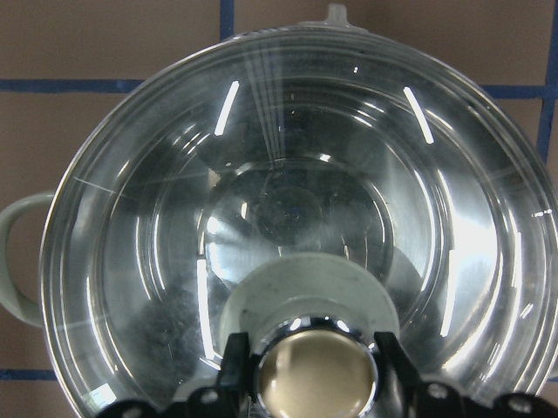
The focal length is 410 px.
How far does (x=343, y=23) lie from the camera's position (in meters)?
0.199

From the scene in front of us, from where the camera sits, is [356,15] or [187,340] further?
[356,15]

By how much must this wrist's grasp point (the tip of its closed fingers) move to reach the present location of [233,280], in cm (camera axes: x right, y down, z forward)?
(-4.0, -1.6, 7.7)

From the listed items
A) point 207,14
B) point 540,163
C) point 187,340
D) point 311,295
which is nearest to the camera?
point 311,295

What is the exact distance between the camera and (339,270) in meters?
0.157

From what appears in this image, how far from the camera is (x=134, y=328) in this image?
8.33 inches

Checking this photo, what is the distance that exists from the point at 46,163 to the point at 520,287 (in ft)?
1.076

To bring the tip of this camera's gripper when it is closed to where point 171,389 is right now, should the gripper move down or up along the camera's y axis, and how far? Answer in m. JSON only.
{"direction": "down", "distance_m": 0.039}

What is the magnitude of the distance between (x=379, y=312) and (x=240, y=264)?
0.332ft

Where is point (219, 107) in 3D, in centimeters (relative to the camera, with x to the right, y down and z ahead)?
(-2.9, -4.8, 19.1)

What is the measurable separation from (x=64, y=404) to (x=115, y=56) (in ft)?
0.978

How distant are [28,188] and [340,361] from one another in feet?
0.964

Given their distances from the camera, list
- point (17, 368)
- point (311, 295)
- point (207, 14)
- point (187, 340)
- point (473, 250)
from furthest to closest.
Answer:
1. point (17, 368)
2. point (207, 14)
3. point (187, 340)
4. point (473, 250)
5. point (311, 295)

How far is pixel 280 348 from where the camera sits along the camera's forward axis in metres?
0.130

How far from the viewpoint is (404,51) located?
0.166 m

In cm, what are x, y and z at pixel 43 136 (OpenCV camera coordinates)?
(-18.2, -5.6, 30.9)

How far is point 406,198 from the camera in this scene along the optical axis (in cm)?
23.2

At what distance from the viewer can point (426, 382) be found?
4.49 inches

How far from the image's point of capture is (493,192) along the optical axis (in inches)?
7.50

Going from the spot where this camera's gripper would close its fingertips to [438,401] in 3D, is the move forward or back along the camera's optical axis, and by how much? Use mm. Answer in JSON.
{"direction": "back", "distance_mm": 54}

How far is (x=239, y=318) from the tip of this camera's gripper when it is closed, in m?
0.032

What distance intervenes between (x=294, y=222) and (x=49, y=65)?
220 mm

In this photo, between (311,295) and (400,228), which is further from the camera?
(400,228)

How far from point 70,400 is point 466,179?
214 millimetres

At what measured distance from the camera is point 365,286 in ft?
0.520

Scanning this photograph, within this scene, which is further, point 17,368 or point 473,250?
point 17,368

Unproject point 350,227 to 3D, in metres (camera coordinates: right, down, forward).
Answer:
(0.043, 0.011, 0.246)
